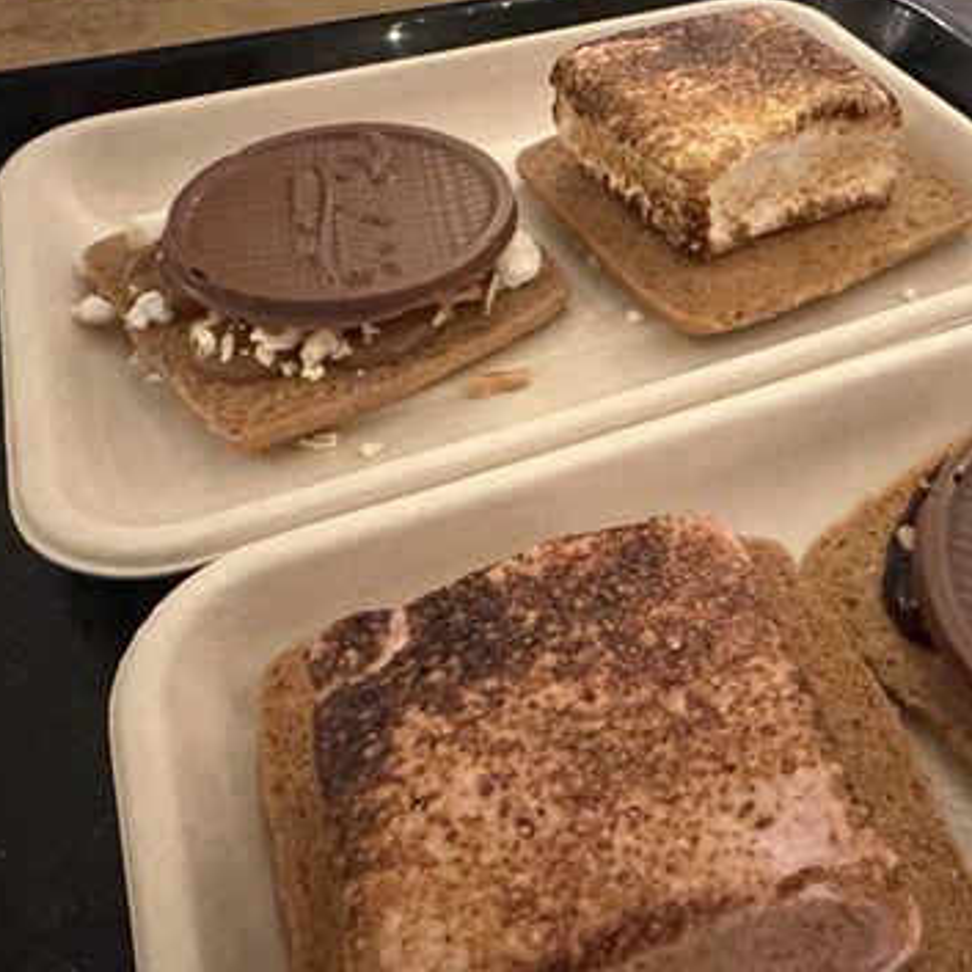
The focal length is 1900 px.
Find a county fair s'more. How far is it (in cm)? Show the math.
Location: (323, 279)
Edge pixels: (81, 318), (543, 251)
Span in the image = √((543 − 81)² + (318 − 251)²) = 467 px
Actual span ≈ 7.5 cm
Distance from the camera = focal length × actual span / span in the image = 1900 × 7.5 / 467 = 30.5 cm
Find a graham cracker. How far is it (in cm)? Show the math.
Location: (342, 384)
Edge pixels: (150, 367), (563, 307)
Span in the image = √((563 − 150)² + (367 − 307)²) = 417 px
Actual span ≈ 6.5 cm
Distance from the camera = focal length × actual span / span in the image = 1900 × 6.5 / 417 = 29.6 cm
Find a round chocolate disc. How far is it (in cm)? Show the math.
Location: (337, 227)
Edge pixels: (163, 249), (513, 199)
Span in the image = √((513 − 163)² + (249 − 199)²) = 354 px
Actual span ≈ 5.7 cm
Distance from the camera = focal length × actual span / span in the image = 1900 × 5.7 / 354 = 30.6 cm
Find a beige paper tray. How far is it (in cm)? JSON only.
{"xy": [582, 362], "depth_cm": 31.2}
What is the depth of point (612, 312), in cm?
32.1
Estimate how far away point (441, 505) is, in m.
0.258
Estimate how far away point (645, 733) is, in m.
0.230
